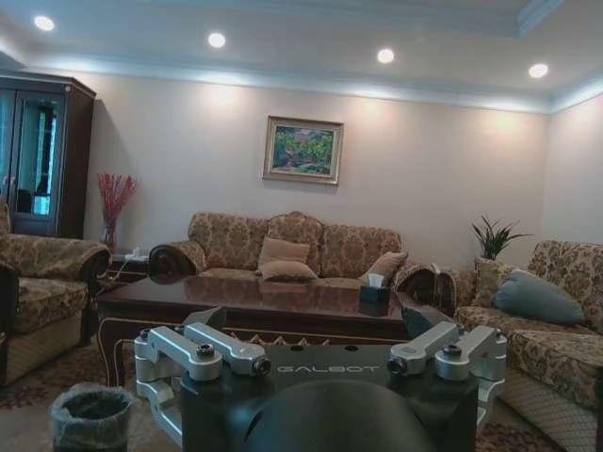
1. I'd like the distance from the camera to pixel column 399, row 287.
about 2.93 m
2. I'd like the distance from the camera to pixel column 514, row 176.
about 3.91 m
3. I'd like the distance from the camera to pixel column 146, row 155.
about 3.80 m
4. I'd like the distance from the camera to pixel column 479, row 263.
about 2.58 m
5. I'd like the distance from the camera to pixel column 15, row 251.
about 2.31 m
